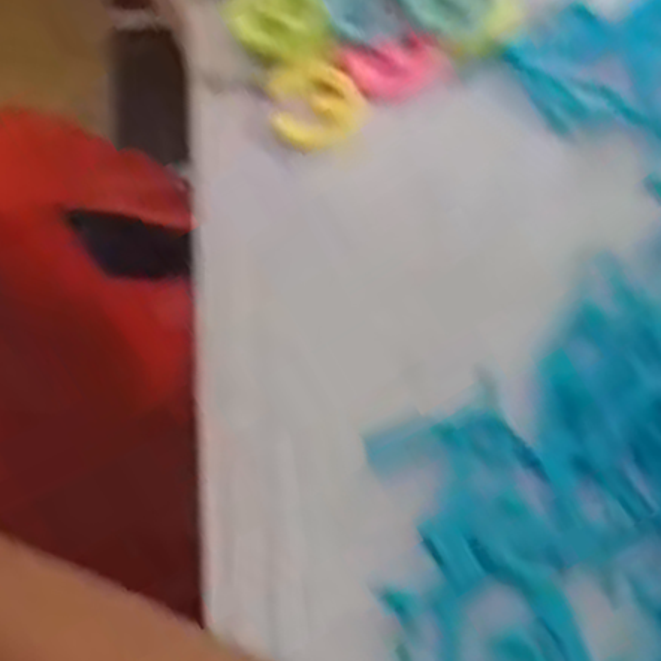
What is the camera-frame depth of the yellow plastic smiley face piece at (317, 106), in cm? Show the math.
Edge pixels: (269, 106), (369, 106)
Real span across the line of sight ≈ 3.2 cm
Apparent span = 369 - 269 = 100 px
Focal length ≈ 1200 px
Depth = focal length × real span / apparent span = 1200 × 3.2 / 100 = 38.4 cm
